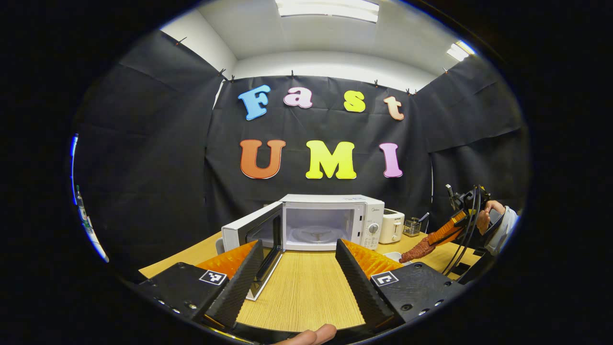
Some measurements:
**How far into the scene is the point at x=388, y=169, counting from the camera?
[1] 65.1 cm
[2] 43.8 cm
[3] 96.8 cm**
3

**The point at x=318, y=156 — depth?
[1] 99.4 cm
[2] 66.1 cm**
1

**Could you estimate how far the point at x=273, y=96 is from the camera?
[1] 50.1 cm
[2] 24.5 cm
[3] 102.3 cm**
3

**What is the direct line distance between the point at x=318, y=156 and the point at x=267, y=165?
[1] 15.8 cm
[2] 33.8 cm**
2

**Judging by depth only, is the point at x=252, y=275 nearer to the viewer than the point at x=185, y=157?
[1] No
[2] Yes**
2

**At what distance from the camera does the point at x=388, y=142 appear?
[1] 100.0 cm
[2] 47.9 cm
[3] 208.7 cm
[4] 435.7 cm**
1

**The point at x=267, y=165 — depth?
[1] 48.9 cm
[2] 95.7 cm**
2

